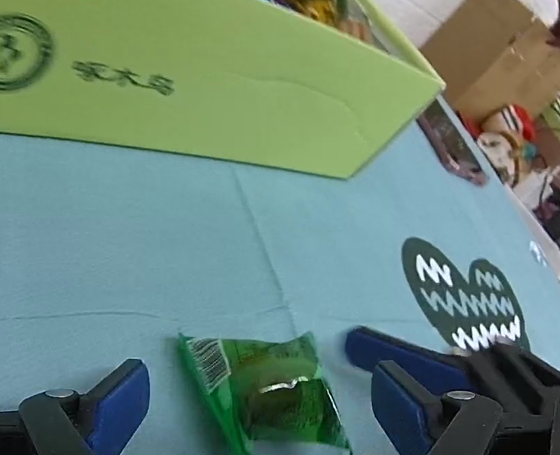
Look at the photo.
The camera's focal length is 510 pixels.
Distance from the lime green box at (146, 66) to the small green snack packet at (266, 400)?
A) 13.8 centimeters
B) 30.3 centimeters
A) 13.8 centimeters
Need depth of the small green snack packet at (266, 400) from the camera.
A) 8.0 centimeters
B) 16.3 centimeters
B) 16.3 centimeters
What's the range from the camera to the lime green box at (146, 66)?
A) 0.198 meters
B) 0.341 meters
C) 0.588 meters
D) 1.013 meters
A) 0.198 meters
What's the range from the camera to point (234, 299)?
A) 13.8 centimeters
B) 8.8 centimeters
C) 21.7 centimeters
C) 21.7 centimeters
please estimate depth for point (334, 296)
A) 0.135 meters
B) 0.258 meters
B) 0.258 meters
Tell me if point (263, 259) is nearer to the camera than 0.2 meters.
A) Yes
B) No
B) No
